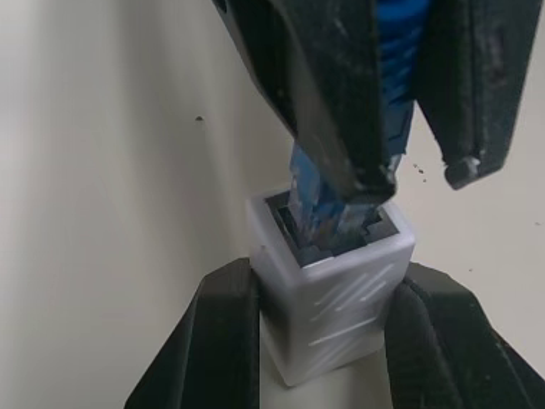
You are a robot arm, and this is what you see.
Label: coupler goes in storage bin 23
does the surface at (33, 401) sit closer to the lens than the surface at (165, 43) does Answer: yes
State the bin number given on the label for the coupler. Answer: Bin 23
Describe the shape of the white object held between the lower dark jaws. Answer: It is a rectangular box with an opening in its top end.
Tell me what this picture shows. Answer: Dark gripper jaws hold a blue cable with a clear plug at the opening of a white boxy coupler, which is held by another pair of dark jaws over a pale surface.
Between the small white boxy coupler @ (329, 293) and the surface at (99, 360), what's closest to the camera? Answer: the small white boxy coupler @ (329, 293)
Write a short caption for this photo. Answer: Blue plug meeting a white coupler
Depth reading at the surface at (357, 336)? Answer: 93 mm
